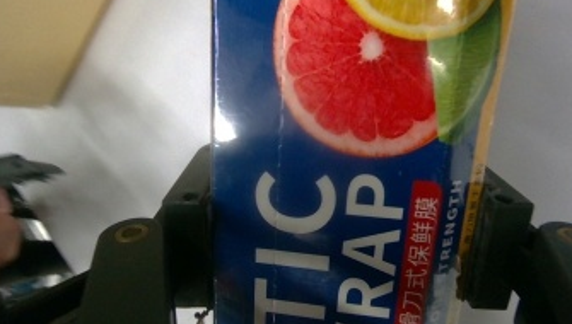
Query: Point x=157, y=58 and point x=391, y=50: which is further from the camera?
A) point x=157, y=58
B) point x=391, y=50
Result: A
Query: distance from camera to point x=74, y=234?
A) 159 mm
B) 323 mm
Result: B
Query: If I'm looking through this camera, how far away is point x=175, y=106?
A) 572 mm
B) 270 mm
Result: B
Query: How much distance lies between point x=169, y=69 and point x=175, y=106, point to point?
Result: 28 mm
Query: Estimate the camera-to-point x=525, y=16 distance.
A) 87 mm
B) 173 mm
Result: B
